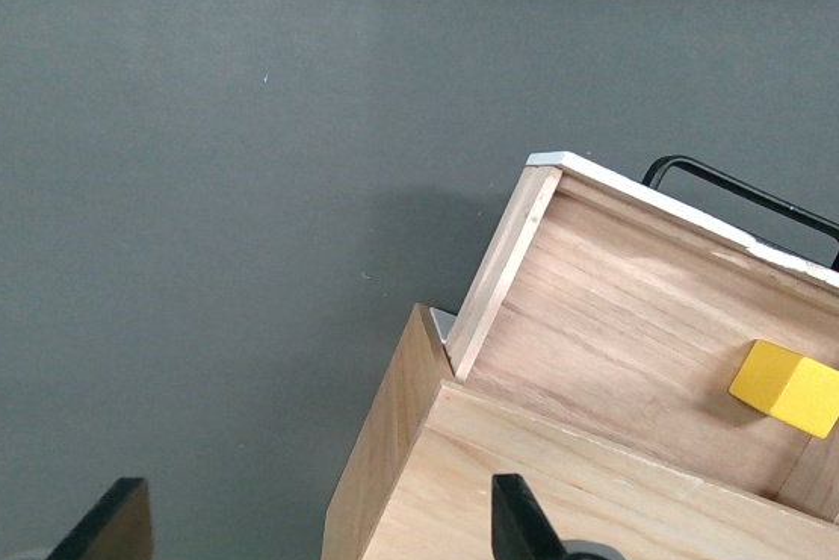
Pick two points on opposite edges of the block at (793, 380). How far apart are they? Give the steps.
Actual size: about 4.5 cm
Endpoints: (776, 417), (804, 357)
Size in pixels = sqrt((804 - 776)^2 + (417 - 357)^2) = 66 px
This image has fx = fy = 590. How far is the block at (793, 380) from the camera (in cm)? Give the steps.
Depth = focal length * actual size / size in pixels = 590 * 4.5 / 66 = 40.2 cm
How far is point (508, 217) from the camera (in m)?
0.430
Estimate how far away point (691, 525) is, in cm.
39.2
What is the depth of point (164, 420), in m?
0.602
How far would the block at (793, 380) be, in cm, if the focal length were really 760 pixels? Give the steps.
Depth = focal length * actual size / size in pixels = 760 * 4.5 / 66 = 51.8 cm
